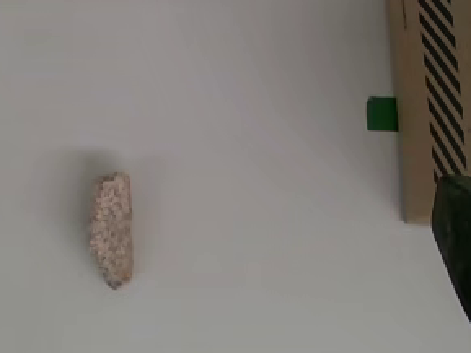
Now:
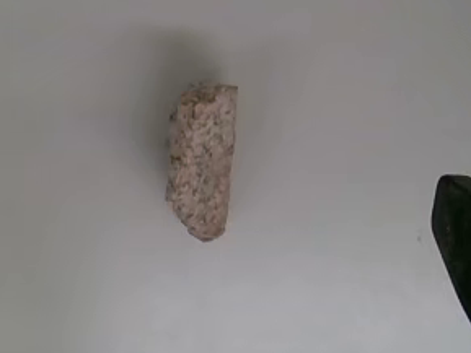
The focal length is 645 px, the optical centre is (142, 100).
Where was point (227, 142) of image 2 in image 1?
[125, 209]
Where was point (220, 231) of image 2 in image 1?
[127, 279]
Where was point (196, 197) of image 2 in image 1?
[106, 245]
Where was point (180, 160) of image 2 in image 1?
[94, 218]
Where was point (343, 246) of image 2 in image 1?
[215, 292]
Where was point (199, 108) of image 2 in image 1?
[104, 184]
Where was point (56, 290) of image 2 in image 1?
[12, 335]
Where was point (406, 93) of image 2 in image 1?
[242, 182]
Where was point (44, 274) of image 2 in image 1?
[4, 322]
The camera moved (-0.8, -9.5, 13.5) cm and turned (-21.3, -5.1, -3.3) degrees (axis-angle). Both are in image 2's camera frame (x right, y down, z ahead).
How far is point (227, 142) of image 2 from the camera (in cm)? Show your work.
Same point in image 1: (125, 209)
Lens distortion: small
Without the rotation = (125, 209) rotated by (21.3, 5.1, 3.3) degrees = (184, -33)
Disparity in y = -33 - 142 = -175 px
Pixels from centre = -33 - 100 = -133 px
Depth = (focal length * move down - pixels from centre * move ahead) / disparity = (645 * (-9.5) - (-133) * 13.5) / (-175) = (-6127.5 - (-1795.5)) / (-175) = -4332 / (-175) = 24.8 cm
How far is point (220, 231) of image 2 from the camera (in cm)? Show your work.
Same point in image 1: (127, 279)
Lens distortion: small
Without the rotation = (127, 279) rotated by (21.3, 5.1, 3.3) degrees = (182, 35)
Disparity in y = 35 - 231 = -196 px
Pixels from centre = 35 - 100 = -65 px
Depth = (focal length * move down - pixels from centre * move ahead) / disparity = (645 * (-9.5) - (-65) * 13.5) / (-196) = (-6127.5 - (-877.5)) / (-196) = -5250 / (-196) = 26.8 cm
